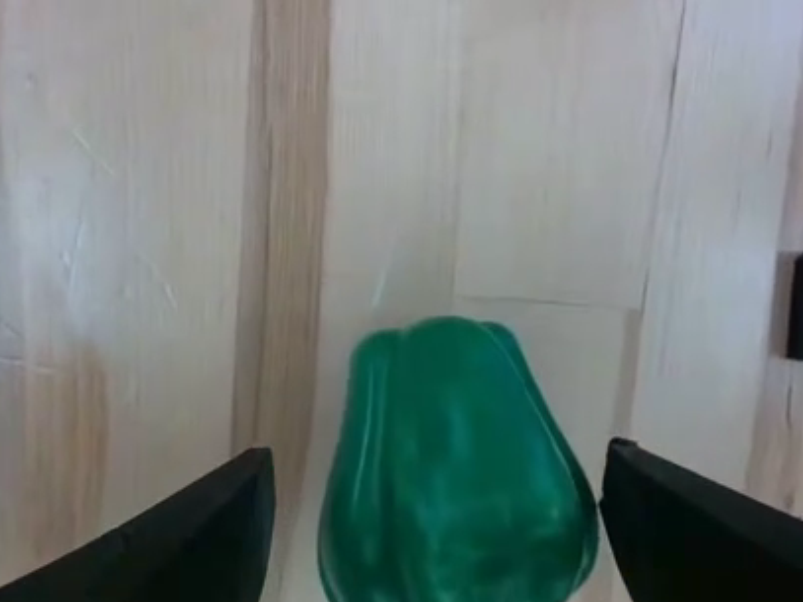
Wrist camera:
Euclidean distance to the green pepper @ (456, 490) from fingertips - 0.5 inches
